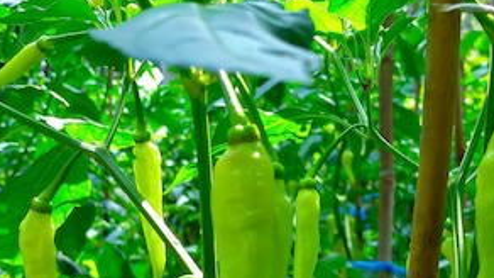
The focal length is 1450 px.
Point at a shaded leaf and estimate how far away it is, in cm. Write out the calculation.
Location: (220, 39)
Edge pixels: (92, 31), (318, 56)
Span in the image = √((318 - 92)² + (56 - 31)²) = 227 px
Actual span ≈ 6.7 cm
Distance = focal length × actual span / span in the image = 1450 × 6.7 / 227 = 42.8 cm
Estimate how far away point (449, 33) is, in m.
0.614
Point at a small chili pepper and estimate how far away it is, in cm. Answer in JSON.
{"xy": [237, 246], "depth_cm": 51.2}
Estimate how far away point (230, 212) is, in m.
0.510
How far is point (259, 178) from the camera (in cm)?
51.0
